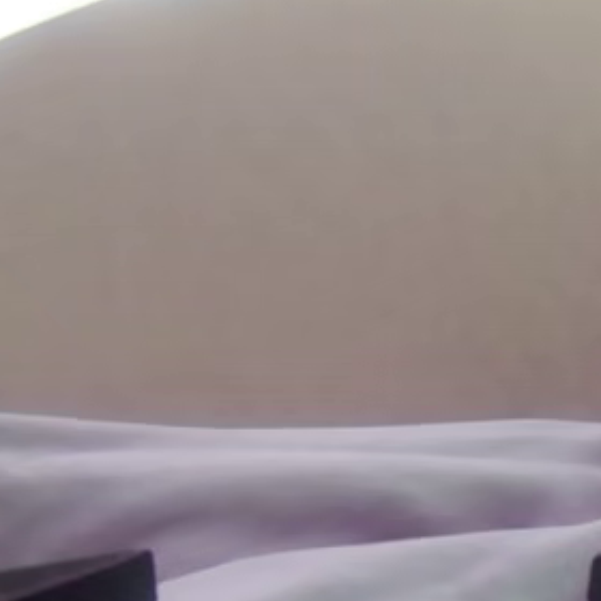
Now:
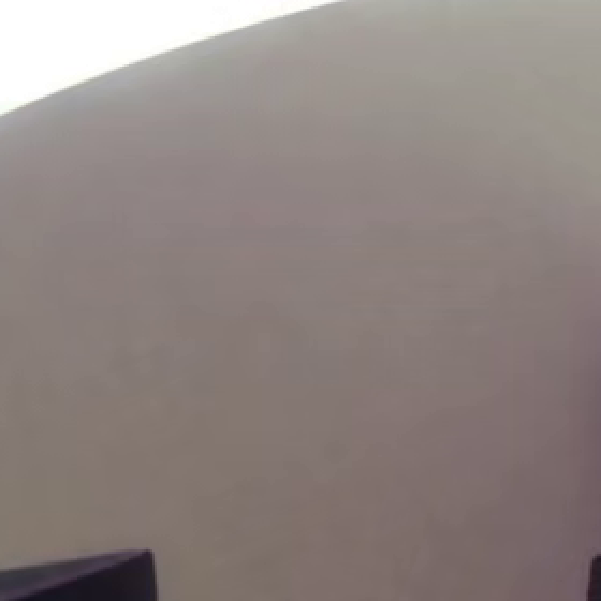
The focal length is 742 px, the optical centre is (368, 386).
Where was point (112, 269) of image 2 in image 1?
[97, 200]
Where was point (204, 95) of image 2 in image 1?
[197, 24]
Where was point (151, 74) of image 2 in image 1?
[141, 3]
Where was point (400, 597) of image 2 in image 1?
hidden
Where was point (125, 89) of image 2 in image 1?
[114, 18]
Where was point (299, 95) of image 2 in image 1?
[296, 24]
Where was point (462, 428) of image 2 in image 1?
[467, 366]
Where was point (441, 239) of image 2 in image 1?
[444, 170]
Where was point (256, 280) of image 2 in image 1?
[249, 210]
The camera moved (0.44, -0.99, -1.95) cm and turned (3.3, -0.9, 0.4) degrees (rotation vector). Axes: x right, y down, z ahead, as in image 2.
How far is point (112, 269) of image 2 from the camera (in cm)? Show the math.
In image 1: (97, 200)
Lens distortion: too large to triangulate
Estimated depth ≈ 35.5 cm
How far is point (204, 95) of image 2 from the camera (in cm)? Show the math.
In image 1: (197, 24)
Lens distortion: too large to triangulate
Estimated depth ≈ 40.4 cm
